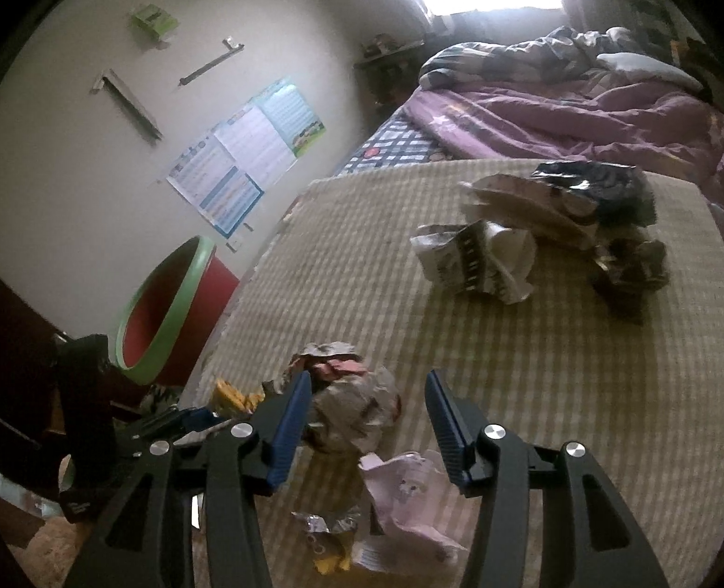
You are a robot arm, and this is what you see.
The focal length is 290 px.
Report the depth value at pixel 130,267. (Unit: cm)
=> 113.6
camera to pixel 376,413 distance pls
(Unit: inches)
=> 5.8
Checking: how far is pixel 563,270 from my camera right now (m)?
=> 0.170
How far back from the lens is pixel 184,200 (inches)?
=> 52.2
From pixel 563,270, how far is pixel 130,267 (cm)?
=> 166.9
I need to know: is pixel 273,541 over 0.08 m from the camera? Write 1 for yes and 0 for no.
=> 1
